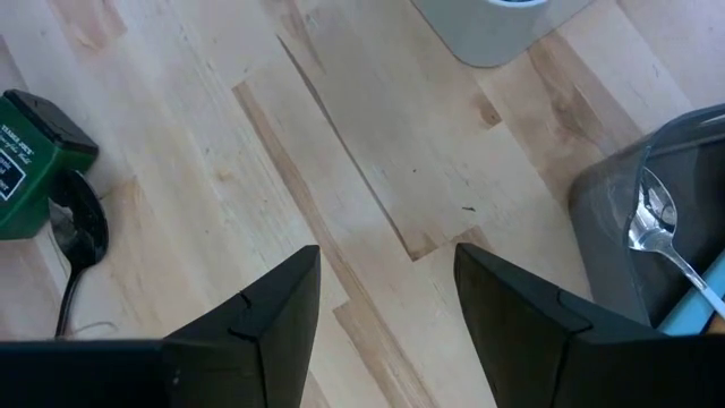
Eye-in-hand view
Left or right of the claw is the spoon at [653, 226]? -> Right.
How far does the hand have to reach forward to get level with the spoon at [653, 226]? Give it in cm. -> 7.1 cm.
